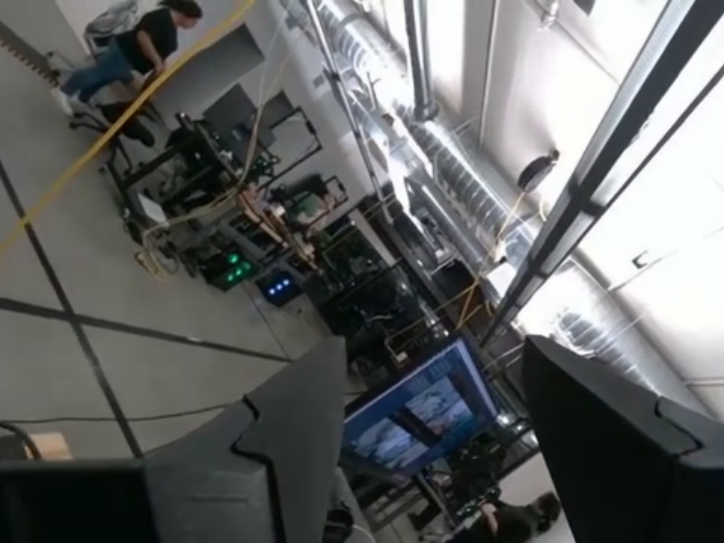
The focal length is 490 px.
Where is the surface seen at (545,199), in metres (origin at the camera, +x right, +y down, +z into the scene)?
(1.643, -0.641, 4.276)

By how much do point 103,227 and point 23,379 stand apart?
1.90m

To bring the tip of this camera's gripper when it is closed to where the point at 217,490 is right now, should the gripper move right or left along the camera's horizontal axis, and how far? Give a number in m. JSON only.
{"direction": "left", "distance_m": 0.030}

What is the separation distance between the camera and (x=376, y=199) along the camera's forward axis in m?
5.79

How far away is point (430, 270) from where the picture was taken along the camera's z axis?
5562mm

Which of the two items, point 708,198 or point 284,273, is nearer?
point 708,198

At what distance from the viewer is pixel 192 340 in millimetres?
3926

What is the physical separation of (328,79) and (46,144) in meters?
2.90

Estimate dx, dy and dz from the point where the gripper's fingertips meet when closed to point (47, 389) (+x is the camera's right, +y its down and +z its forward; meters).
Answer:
(-1.419, 0.510, 2.140)

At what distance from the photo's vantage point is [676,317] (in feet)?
11.57

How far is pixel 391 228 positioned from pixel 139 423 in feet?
12.12

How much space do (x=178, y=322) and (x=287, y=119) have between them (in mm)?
2452

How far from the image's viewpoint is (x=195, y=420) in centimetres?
317.1

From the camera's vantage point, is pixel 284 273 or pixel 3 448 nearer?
pixel 3 448

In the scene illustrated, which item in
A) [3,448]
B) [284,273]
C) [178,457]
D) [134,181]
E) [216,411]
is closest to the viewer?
[178,457]

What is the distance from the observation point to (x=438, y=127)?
4.88m

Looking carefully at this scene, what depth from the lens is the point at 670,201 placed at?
9.448 feet

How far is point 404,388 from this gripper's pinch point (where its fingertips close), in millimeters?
978

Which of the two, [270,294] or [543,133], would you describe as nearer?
[543,133]

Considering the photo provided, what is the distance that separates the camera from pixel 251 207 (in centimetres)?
499.8

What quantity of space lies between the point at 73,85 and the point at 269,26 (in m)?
2.03

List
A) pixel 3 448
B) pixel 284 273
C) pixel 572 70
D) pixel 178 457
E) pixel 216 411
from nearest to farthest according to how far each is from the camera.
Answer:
1. pixel 178 457
2. pixel 3 448
3. pixel 572 70
4. pixel 216 411
5. pixel 284 273

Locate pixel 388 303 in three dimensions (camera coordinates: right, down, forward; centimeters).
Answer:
(31.3, 37.8, 567.2)

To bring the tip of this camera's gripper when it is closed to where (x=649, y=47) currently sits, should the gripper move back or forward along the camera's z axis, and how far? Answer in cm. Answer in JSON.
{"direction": "forward", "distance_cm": 112.0}

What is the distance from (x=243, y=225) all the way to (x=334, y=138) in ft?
4.68

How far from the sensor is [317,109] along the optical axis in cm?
550.5

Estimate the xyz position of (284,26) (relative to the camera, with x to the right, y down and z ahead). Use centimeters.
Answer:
(-84.4, -268.3, 540.1)
